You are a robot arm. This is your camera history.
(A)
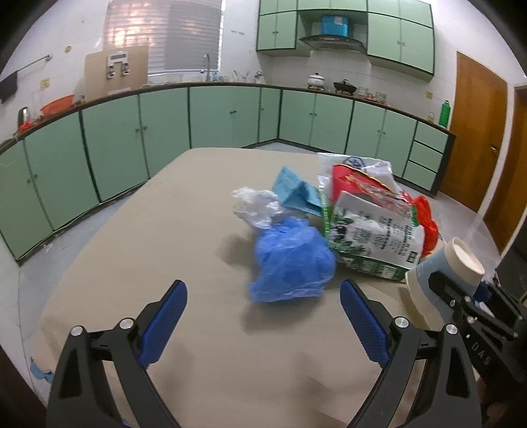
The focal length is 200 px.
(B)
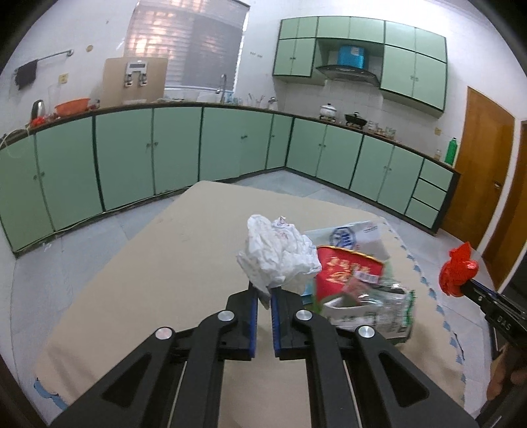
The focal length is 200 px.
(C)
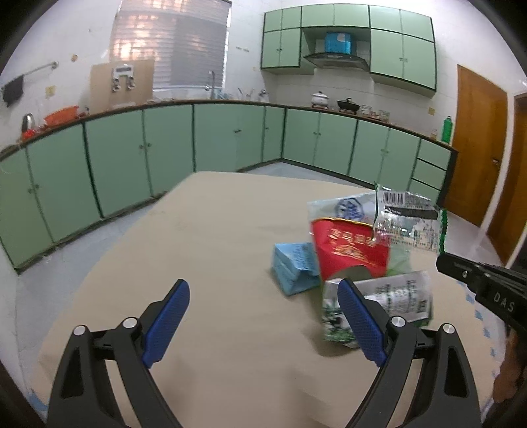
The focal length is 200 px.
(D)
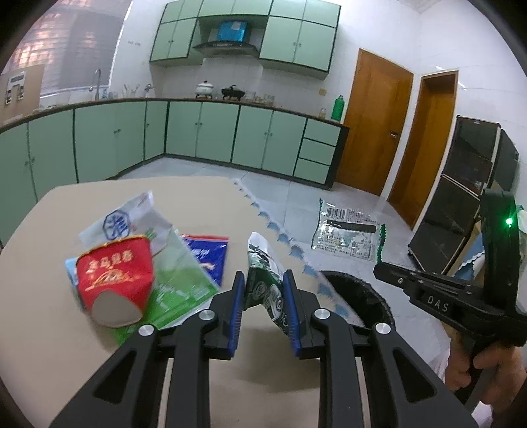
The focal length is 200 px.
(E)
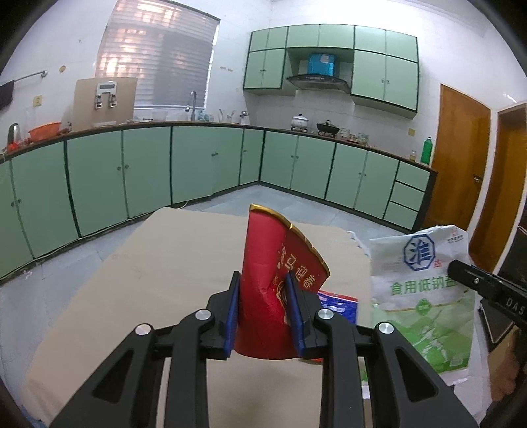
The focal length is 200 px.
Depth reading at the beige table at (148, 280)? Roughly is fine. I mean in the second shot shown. I'd say 9 inches.
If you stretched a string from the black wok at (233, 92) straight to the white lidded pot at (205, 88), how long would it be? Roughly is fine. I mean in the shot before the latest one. It comes to 15 inches.
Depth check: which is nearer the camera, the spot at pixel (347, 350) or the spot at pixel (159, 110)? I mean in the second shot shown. The spot at pixel (347, 350) is nearer.
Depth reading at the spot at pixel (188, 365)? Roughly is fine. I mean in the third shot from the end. It's about 5 inches away.
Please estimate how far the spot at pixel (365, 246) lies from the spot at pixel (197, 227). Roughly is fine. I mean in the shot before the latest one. Just about 10 inches.
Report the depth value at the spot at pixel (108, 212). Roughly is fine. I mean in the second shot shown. 45 inches from the camera.
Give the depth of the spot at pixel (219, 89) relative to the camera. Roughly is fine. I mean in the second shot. Somewhere near 71 inches.
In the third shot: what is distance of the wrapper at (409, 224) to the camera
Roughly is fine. The camera is 6 inches from the wrapper at (409, 224).
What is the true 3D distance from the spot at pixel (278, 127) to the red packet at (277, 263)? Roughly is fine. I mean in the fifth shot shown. Estimated: 121 inches.
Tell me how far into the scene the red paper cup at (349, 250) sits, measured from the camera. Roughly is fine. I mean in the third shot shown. It's roughly 7 inches from the lens.
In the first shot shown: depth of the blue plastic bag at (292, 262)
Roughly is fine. It's about 6 inches away.
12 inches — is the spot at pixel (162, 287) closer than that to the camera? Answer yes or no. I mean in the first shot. yes
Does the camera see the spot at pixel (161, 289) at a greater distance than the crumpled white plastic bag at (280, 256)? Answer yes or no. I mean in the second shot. yes
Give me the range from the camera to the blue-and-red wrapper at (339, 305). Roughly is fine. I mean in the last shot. Estimated at 11 inches.
